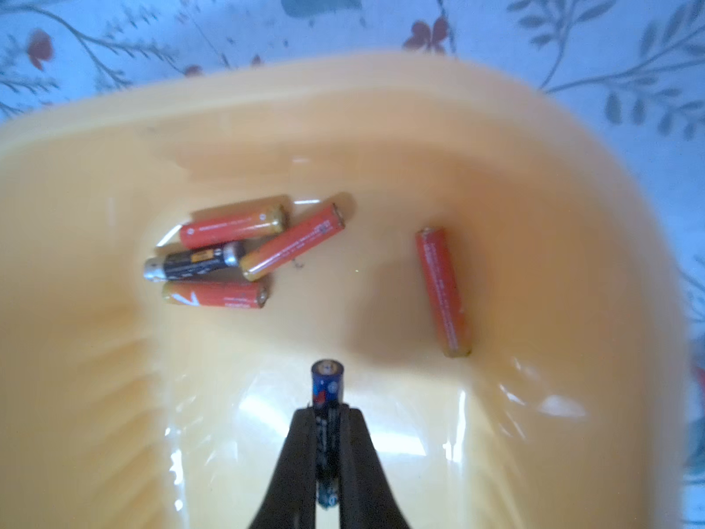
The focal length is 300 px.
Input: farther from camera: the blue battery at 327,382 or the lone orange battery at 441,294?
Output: The lone orange battery is further away.
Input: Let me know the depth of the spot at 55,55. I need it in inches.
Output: Maybe 4.9 inches.
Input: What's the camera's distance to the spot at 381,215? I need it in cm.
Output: Roughly 11.6 centimeters.
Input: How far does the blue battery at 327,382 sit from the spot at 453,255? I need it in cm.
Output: That's roughly 6.4 centimeters.
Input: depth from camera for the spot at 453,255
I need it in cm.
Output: The camera is 11.5 centimeters from the spot at 453,255.
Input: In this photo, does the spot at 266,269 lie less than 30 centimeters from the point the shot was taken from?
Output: Yes
